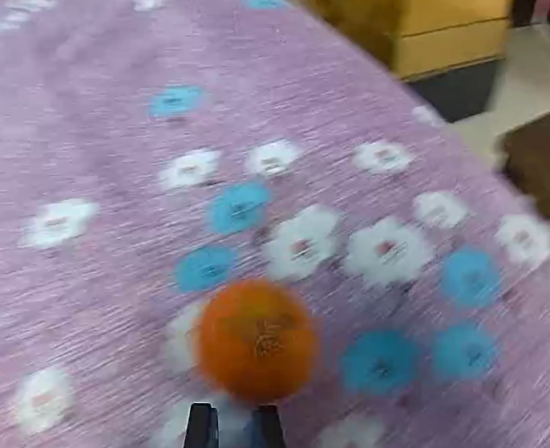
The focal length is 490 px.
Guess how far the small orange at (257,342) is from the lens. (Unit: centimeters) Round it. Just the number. 12
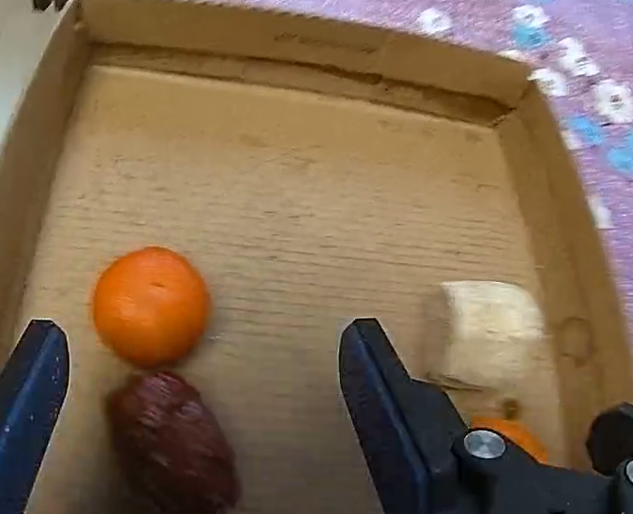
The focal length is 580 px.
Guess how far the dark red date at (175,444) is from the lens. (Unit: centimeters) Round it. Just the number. 14
